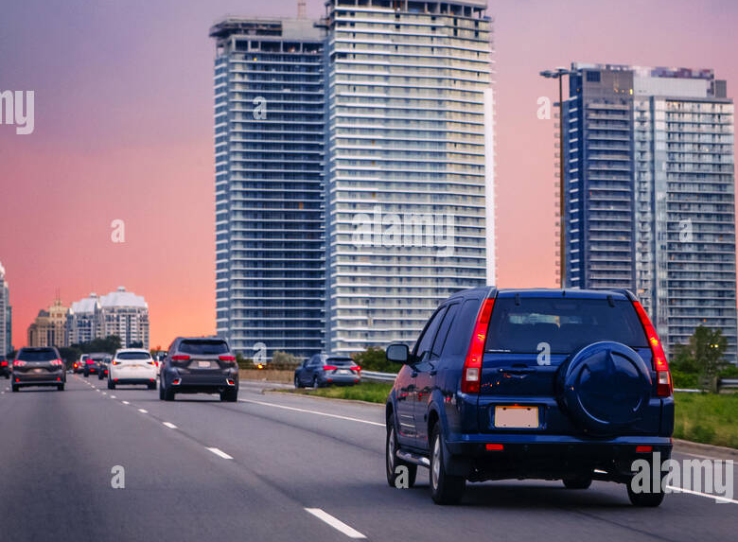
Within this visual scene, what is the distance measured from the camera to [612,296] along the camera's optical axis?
42.1ft

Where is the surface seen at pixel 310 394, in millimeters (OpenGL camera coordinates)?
(-2229, -4760, -51742)

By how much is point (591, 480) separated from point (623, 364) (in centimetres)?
304

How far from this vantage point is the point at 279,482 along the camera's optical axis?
626 inches

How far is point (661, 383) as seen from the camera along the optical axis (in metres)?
12.3

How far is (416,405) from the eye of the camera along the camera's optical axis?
14041 millimetres

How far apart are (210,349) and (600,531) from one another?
3075 centimetres

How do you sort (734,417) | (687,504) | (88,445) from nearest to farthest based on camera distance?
1. (687,504)
2. (88,445)
3. (734,417)

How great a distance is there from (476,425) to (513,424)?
0.34m

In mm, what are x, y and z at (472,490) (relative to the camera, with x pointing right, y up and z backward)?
(1154, -2445, -14966)

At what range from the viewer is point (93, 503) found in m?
13.9

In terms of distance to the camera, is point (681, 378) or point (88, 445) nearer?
point (88, 445)

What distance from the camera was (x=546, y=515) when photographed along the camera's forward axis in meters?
12.8

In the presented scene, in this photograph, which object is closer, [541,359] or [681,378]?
[541,359]

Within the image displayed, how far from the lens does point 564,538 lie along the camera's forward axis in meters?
11.1

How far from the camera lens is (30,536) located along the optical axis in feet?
37.4

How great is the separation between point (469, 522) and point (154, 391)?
45.4 m

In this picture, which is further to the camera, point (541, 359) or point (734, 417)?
point (734, 417)

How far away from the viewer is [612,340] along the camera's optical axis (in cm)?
1241

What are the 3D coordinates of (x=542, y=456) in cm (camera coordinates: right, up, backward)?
(157, -168, -1216)

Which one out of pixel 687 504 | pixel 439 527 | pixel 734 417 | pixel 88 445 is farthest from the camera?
pixel 734 417

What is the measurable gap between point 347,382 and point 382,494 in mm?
47202

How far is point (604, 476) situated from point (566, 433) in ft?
3.19
